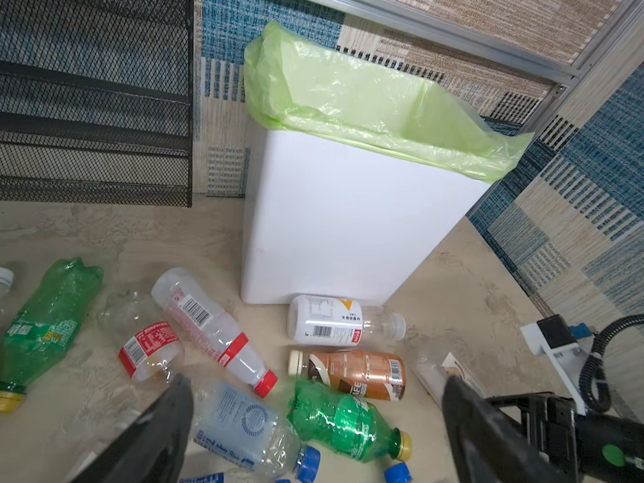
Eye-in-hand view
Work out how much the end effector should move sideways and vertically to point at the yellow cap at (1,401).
324 millimeters to the left, 198 millimeters down.
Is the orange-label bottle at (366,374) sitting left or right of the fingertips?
Right.
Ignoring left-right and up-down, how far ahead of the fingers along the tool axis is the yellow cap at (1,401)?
125 millimeters.
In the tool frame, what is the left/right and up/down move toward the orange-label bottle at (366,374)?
62 millimeters to the right, 259 millimeters down.
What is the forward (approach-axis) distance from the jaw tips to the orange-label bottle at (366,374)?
202 millimeters.
